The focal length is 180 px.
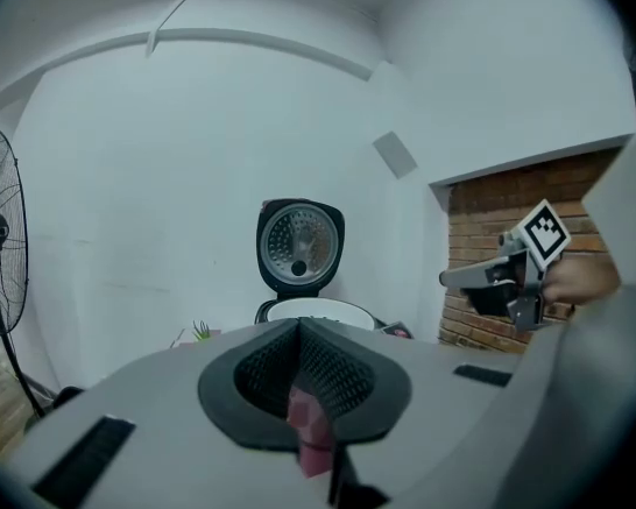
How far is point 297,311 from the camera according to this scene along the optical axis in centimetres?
46.0

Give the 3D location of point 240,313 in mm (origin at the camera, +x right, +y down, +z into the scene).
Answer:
(-284, 227, 605)

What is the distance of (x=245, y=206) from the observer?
1.920 feet

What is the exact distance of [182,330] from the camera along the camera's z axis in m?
0.521

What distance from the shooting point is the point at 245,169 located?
57.0 cm

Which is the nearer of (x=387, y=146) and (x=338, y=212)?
(x=338, y=212)

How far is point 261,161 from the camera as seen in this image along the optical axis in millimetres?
592

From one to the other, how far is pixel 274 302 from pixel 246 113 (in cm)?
72.4

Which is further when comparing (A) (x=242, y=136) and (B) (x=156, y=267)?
(A) (x=242, y=136)

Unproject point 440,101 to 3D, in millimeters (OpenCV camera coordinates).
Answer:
(616, -705, 577)

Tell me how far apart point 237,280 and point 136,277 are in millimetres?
383

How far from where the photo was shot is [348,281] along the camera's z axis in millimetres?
782

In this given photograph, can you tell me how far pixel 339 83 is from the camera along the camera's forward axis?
2.287ft

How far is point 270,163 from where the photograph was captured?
23.88 inches

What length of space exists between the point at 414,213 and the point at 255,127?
2.650 feet

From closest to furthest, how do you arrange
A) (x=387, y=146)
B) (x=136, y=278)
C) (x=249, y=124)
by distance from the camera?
(x=136, y=278), (x=249, y=124), (x=387, y=146)

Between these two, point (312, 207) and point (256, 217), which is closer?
point (312, 207)

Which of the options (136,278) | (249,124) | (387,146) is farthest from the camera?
(387,146)

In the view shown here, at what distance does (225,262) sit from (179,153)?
17.71 inches

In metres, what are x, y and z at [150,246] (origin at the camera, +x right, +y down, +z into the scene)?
(-0.583, -0.015, 0.459)

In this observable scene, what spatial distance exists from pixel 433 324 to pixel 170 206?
1.284m

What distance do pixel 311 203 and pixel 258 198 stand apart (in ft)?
0.815

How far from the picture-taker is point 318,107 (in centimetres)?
66.3
